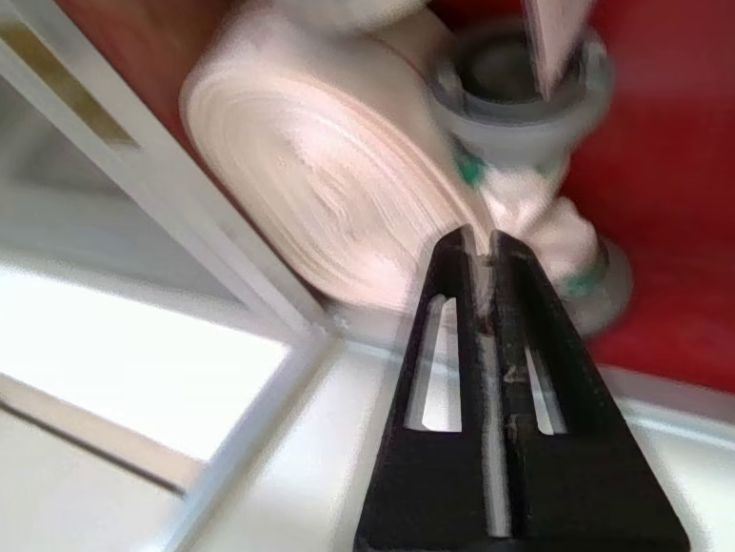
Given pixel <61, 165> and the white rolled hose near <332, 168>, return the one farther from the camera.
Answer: Of the two, pixel <61, 165> and the white rolled hose near <332, 168>, the farther is pixel <61, 165>.
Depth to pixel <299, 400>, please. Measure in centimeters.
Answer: The depth of pixel <299, 400> is 53.9 centimeters.
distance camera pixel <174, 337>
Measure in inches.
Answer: In this image, the depth of pixel <174, 337> is roughly 29.0 inches.
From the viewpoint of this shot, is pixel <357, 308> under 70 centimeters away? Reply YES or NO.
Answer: YES
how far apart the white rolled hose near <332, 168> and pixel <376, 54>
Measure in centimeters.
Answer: A straight line from the white rolled hose near <332, 168> to pixel <376, 54> would be 8.6 centimeters long.
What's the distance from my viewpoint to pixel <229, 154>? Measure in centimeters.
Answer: The camera sees pixel <229, 154> at a depth of 43.1 centimeters.
